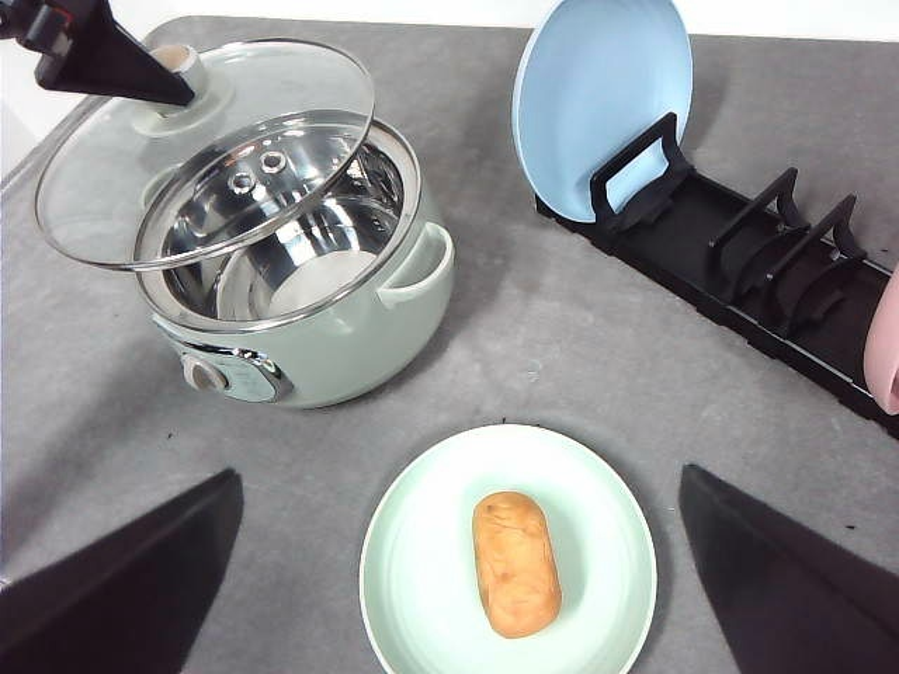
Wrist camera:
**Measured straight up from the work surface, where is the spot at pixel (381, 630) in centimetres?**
It's 2cm up.

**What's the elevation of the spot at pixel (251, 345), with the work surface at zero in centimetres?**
It's 12cm up.

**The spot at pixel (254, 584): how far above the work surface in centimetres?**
Its height is 0cm.

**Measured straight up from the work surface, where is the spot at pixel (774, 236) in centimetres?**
It's 3cm up.

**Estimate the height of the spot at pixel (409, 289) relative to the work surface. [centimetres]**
Its height is 11cm.

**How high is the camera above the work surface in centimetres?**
The camera is at 46cm.

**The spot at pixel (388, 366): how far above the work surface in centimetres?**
It's 4cm up.

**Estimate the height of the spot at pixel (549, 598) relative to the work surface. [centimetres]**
It's 5cm up.

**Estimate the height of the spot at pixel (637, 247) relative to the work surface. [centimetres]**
It's 2cm up.

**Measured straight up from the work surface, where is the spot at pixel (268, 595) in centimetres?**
Its height is 0cm.

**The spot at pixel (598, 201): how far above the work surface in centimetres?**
It's 5cm up.

